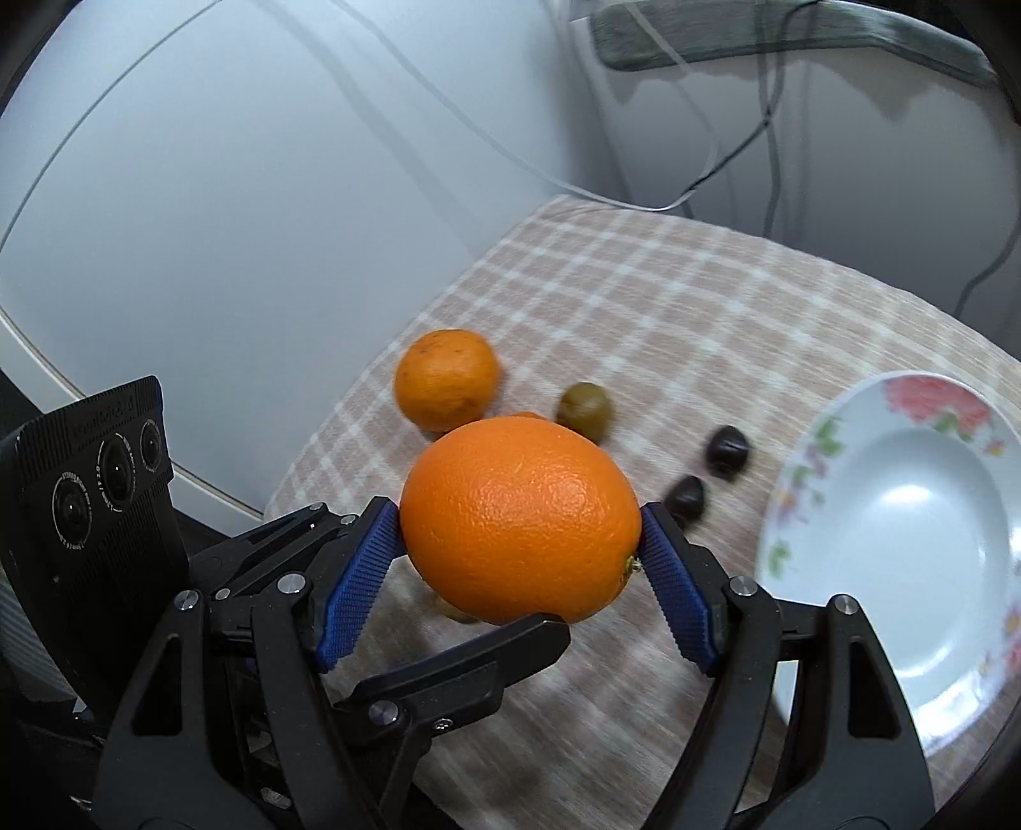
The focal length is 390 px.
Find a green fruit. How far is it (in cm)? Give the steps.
Location: (586, 410)
Endpoints: (563, 396), (611, 421)
Span in the image = √((611 − 563)² + (421 − 396)²) = 54 px
True span ≈ 2.9 cm
Distance = focal length × true span ÷ span in the image = 390 × 2.9 ÷ 54 = 20.9 cm
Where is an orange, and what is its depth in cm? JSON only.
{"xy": [519, 517], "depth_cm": 9.0}
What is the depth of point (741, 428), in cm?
18.3
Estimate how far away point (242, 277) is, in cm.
25.8
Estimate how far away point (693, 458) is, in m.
0.19
